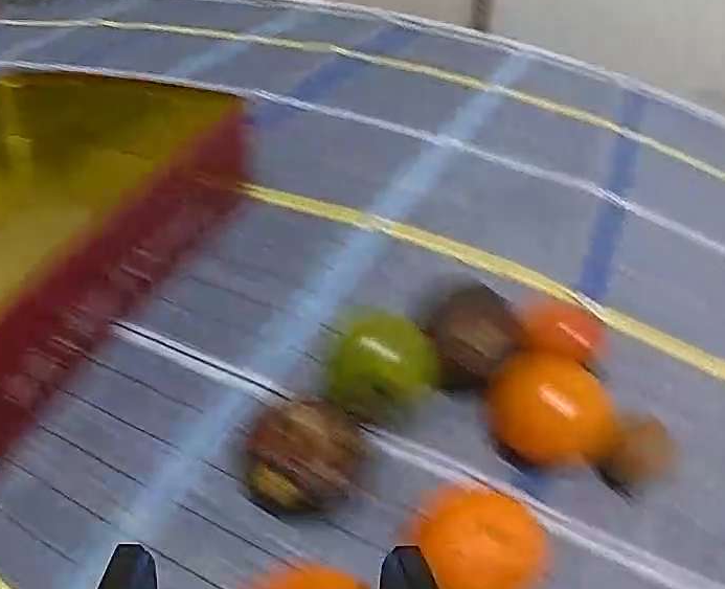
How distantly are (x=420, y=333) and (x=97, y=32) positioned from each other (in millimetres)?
496

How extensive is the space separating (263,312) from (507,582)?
14.5 cm

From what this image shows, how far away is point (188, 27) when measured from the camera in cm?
53.7

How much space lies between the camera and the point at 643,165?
0.391 meters

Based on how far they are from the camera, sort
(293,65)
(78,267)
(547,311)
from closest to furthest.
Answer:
(78,267) < (547,311) < (293,65)

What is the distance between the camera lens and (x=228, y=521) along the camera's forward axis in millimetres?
181

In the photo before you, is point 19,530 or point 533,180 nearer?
point 19,530

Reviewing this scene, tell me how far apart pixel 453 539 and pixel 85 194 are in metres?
0.258

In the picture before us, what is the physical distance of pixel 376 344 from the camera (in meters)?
0.198

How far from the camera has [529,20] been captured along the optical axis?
0.837 m

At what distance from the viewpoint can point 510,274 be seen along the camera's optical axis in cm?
28.4

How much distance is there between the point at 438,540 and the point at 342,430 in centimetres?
4.4

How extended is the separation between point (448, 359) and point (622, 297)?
11.4 cm

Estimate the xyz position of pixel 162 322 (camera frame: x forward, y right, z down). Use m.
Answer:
(0.244, -0.078, 0.010)

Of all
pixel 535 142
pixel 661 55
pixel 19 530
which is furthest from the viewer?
pixel 661 55

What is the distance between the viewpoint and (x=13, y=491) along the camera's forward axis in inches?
7.06

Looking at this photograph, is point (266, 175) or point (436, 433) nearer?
point (436, 433)

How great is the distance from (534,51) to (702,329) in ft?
1.180

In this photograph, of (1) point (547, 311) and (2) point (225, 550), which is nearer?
(2) point (225, 550)

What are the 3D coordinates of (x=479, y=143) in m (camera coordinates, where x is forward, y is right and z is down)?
(0.382, 0.073, -0.093)

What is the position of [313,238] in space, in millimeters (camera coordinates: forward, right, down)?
(293, -22, -26)

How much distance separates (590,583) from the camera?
0.571 ft

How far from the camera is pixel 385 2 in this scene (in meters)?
1.002
